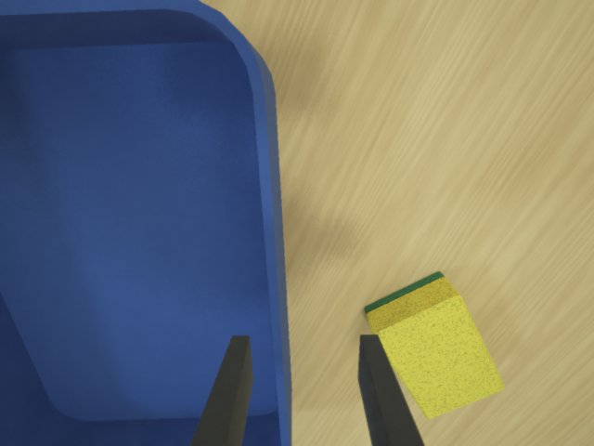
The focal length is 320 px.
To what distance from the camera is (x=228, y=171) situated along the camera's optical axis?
180 mm

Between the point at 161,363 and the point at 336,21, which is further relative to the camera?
the point at 161,363

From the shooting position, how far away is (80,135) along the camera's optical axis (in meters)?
0.172

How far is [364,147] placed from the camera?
0.585 ft

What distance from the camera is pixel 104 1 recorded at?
0.313 ft

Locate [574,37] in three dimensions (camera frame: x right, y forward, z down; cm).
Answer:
(14.0, 15.9, -9.3)

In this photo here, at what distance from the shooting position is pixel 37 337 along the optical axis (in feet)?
0.732

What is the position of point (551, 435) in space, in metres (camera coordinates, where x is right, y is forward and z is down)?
(0.219, 0.272, 0.183)

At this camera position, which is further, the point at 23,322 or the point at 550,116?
the point at 23,322

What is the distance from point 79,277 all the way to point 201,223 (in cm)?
9.2

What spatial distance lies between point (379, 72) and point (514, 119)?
8.0 centimetres

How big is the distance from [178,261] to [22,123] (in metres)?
0.111

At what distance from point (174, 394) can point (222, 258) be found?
128 millimetres

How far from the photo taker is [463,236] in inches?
7.87

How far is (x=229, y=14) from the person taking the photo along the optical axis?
154 millimetres

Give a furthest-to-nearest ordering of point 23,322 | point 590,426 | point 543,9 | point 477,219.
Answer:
point 590,426, point 23,322, point 477,219, point 543,9

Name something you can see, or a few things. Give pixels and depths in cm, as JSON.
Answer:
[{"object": "bin", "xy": [135, 223], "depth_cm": 19.1}, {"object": "sponge", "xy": [434, 346], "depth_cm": 19.5}]

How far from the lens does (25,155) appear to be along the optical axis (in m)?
0.175
